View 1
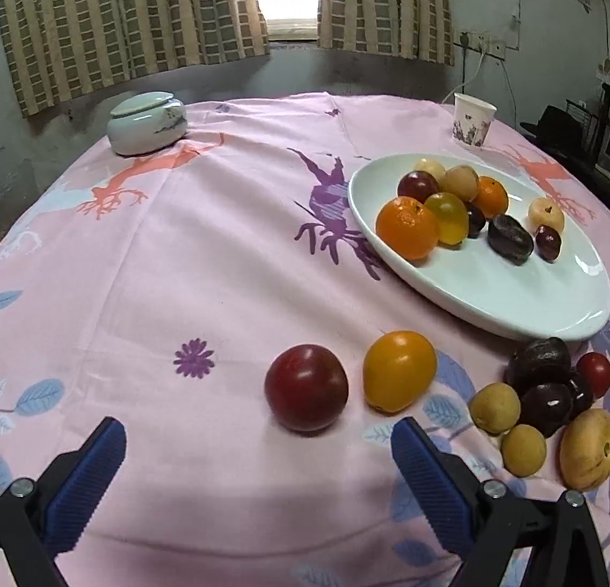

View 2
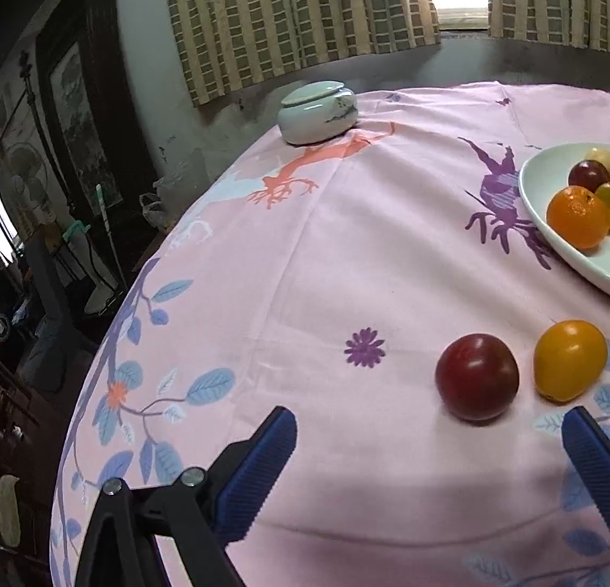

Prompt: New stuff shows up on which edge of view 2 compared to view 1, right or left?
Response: Left

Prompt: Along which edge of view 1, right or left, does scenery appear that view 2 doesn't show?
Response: Right

